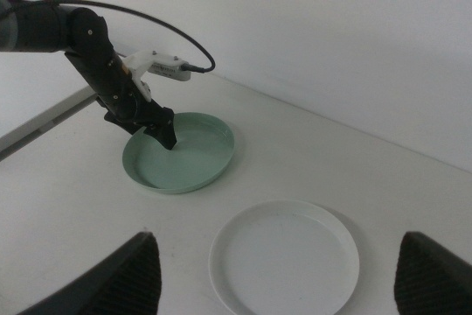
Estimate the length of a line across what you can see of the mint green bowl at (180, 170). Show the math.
Actual span ≈ 17.9 cm
Opposite edges: (129, 175), (231, 133)
Apparent span = √((231 - 129)² + (175 - 133)²) = 110 px
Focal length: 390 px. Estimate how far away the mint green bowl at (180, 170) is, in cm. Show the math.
Distance from the camera = focal length · actual span / apparent span = 390 · 17.9 / 110 = 63.5 cm
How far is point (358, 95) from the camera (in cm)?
64.1
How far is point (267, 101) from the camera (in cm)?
75.0
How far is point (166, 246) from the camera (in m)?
0.540
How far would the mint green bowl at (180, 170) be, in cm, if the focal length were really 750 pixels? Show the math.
Distance from the camera = focal length · actual span / apparent span = 750 · 17.9 / 110 = 122.0 cm
